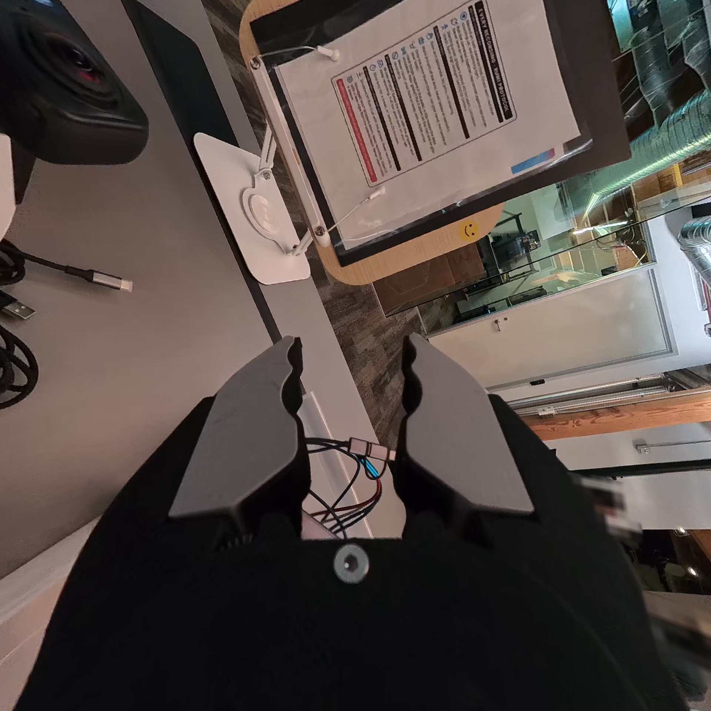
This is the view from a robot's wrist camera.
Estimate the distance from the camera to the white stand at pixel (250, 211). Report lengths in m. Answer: 0.47 meters.
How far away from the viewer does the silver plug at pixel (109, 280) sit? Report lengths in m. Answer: 0.26 meters.
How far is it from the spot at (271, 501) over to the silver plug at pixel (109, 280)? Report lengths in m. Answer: 0.29 meters.
